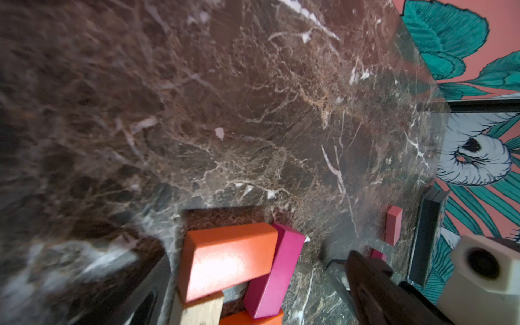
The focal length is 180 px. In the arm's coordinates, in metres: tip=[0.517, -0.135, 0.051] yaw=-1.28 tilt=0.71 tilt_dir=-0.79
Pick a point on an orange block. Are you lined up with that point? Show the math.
Orange block: pixel (228, 255)
Where the gripper would land, going straight down: (239, 245)
Offset right in the picture ≈ -0.007 m
Offset up in the picture ≈ -0.003 m
Picture right, in the arm's axes = (cos(yaw), sin(yaw)) = (cos(-1.28), sin(-1.28)) = (0.287, -0.958)
Picture up, in the arm's axes = (-sin(yaw), cos(yaw)) = (0.958, 0.287)
Move = offset right × picture right + offset up × picture up = -0.007 × (0.287, -0.958) + (-0.003) × (0.958, 0.287) = (-0.005, 0.006) m
Goal = tip + move = (0.517, -0.135) + (-0.005, 0.006) = (0.512, -0.129) m
Distance to move = √((-0.005)² + 0.006²) = 0.008 m
Lined up (within 0.02 m)? 0.008 < 0.02, so yes
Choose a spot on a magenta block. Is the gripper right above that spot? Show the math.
Magenta block: pixel (394, 214)
Where the gripper would land, going straight down: (239, 245)
Offset right in the picture ≈ 0.319 m
Offset up in the picture ≈ -0.077 m (as if seen from straight overhead; perspective puts the point's pixel above the landing spot)
Picture right, in the arm's axes = (cos(yaw), sin(yaw)) = (cos(-1.28), sin(-1.28)) = (0.287, -0.958)
Picture up, in the arm's axes = (-sin(yaw), cos(yaw)) = (0.958, 0.287)
Move = offset right × picture right + offset up × picture up = 0.319 × (0.287, -0.958) + (-0.077) × (0.958, 0.287) = (0.018, -0.328) m
Goal = tip + move = (0.517, -0.135) + (0.018, -0.328) = (0.535, -0.463) m
Distance to move = √(0.018² + (-0.328)²) = 0.328 m
Lined up (within 0.02 m)? 0.328 ≥ 0.02, so no
